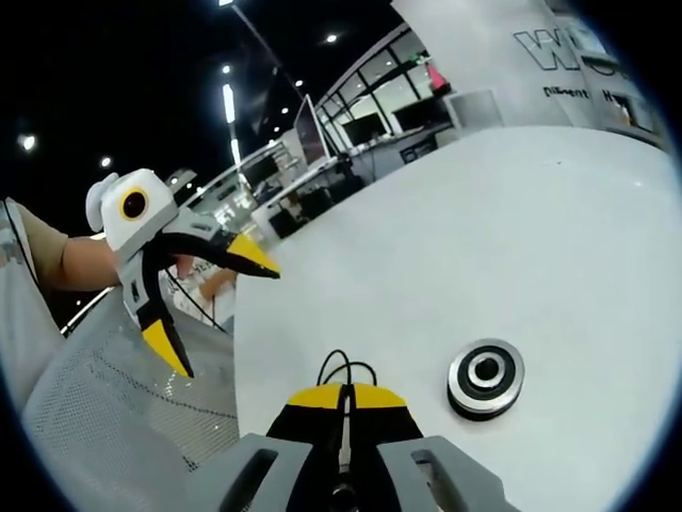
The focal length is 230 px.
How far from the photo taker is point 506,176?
0.932 feet

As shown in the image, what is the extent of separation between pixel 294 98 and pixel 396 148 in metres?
2.732

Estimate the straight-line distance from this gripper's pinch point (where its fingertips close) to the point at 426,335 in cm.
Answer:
6.1

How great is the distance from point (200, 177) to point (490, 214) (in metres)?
4.963

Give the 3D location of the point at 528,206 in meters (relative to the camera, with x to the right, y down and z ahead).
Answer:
(0.223, -0.078, 0.197)

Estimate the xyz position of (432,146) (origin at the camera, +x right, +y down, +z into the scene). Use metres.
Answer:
(0.828, -1.162, 1.763)

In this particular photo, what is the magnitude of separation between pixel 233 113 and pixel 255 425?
3772 mm

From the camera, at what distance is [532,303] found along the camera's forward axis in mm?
115

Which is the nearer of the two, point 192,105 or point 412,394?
point 412,394

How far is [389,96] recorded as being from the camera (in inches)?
108.56

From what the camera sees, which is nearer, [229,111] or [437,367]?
[437,367]

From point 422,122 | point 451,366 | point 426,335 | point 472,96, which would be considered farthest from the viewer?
point 422,122

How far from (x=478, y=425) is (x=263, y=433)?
147mm

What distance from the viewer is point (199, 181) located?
12.117ft

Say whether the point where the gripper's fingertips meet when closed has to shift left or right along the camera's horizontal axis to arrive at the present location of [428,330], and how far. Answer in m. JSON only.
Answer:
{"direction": "right", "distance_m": 0.057}

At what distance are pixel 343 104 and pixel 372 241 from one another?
4.422 m

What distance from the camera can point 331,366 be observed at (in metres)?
0.164

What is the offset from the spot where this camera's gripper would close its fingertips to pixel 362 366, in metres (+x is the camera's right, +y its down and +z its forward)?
(0.010, 0.006, 0.026)

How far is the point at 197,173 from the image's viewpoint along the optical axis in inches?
140.36

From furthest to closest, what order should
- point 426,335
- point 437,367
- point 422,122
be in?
point 422,122
point 426,335
point 437,367

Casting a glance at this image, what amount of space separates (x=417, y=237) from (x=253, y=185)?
359.1 cm

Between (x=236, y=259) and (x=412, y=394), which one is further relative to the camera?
(x=236, y=259)

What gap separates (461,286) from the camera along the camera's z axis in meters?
0.166

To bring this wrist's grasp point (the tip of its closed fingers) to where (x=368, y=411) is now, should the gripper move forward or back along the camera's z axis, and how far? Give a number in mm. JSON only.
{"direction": "back", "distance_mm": 52}

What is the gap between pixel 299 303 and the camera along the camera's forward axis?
0.267 m

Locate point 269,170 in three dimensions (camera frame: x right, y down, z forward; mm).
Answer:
(-1194, -1618, 3228)

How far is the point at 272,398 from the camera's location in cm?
16.0
